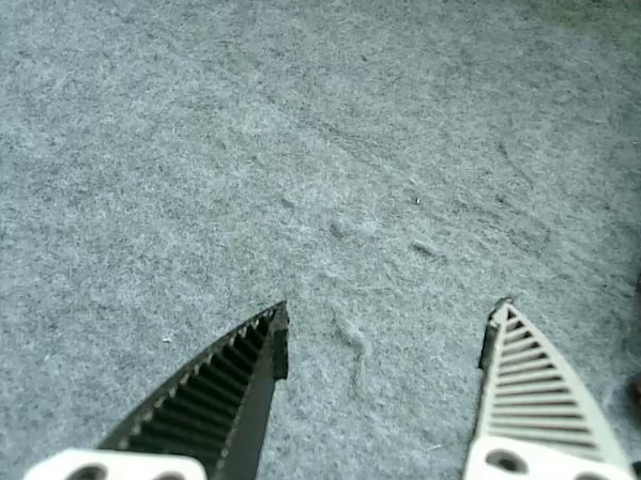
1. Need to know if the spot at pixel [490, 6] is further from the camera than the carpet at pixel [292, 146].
yes
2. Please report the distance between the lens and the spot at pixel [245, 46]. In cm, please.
25.6 cm
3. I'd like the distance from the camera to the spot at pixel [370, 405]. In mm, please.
175 mm
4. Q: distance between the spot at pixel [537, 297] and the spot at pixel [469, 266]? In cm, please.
2.9 cm
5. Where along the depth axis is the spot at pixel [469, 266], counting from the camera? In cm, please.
20.3 cm
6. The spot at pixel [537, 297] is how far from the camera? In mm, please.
198 mm
